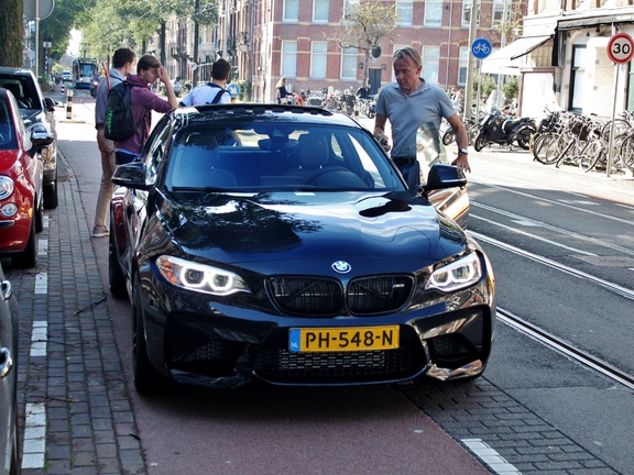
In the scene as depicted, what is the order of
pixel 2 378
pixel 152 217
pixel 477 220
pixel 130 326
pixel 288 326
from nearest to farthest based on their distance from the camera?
pixel 2 378, pixel 288 326, pixel 152 217, pixel 130 326, pixel 477 220

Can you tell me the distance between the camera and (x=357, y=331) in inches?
205

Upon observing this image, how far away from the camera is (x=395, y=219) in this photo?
235 inches

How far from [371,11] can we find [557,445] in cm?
6385

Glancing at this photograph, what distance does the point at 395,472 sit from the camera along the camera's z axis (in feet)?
15.5

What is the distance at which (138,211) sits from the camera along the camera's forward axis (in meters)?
6.86

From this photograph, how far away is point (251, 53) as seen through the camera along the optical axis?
7998cm

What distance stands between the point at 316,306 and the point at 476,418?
1053mm

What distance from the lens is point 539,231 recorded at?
43.5ft

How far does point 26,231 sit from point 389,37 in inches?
2496

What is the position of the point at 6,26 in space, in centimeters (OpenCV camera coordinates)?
(-587, -398, 2060)

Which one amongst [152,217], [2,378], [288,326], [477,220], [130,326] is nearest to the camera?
[2,378]

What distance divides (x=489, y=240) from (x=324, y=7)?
61.2 meters

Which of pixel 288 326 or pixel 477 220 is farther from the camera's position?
pixel 477 220

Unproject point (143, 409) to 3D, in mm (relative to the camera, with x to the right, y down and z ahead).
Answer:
(-882, 876, 5546)

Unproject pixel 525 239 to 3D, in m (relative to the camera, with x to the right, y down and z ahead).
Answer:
(2.40, 0.02, 12.51)

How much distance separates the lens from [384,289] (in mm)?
5326

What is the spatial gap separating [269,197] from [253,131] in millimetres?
840

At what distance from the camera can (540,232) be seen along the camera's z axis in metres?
13.2

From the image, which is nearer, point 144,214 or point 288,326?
point 288,326

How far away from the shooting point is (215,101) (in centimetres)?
1102

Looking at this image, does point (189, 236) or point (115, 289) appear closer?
point (189, 236)

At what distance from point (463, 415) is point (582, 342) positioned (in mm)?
2049
